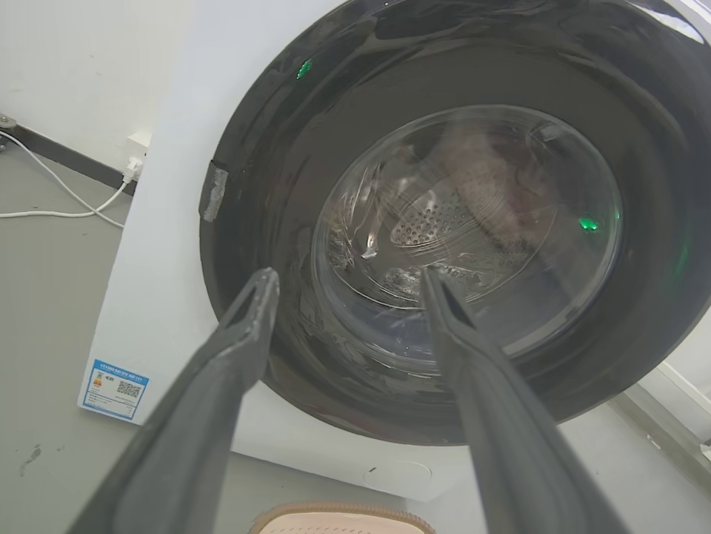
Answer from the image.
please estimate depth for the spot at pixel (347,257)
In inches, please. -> roughly 16.2 in
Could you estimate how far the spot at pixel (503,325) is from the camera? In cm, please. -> roughly 45.4 cm
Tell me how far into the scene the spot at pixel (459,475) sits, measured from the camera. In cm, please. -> roughly 63.0 cm
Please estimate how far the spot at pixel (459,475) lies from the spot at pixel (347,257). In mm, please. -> roughly 470 mm
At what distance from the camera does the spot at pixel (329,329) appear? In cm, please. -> roughly 41.3 cm
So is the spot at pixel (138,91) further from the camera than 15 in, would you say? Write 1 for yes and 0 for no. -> 1
